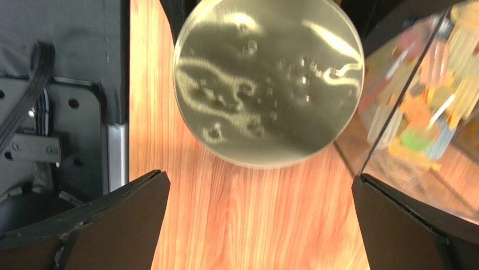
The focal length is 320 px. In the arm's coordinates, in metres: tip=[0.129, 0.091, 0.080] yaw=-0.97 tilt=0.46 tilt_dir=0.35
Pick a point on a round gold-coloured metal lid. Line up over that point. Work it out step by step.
Round gold-coloured metal lid: pixel (268, 61)
Where the gripper would land: (258, 173)
Gap right in the picture ≈ 0.004 m
Gap up in the picture ≈ 0.054 m
Picture right, in the arm's axes = (cos(yaw), sin(yaw)) = (cos(-0.97), sin(-0.97)) = (0.565, -0.825)
Picture up, in the arm's axes = (-sin(yaw), cos(yaw)) = (0.825, 0.565)
Move = gap right · picture right + gap up · picture up = 0.004 · (0.565, -0.825) + 0.054 · (0.825, 0.565) = (0.047, 0.027) m
New position = tip + move = (0.129, 0.091) + (0.047, 0.027) = (0.176, 0.118) m
Distance to move = √(0.047² + 0.027²) = 0.054 m
Lined up already (within 0.02 m)? 0.054 ≥ 0.02, so no
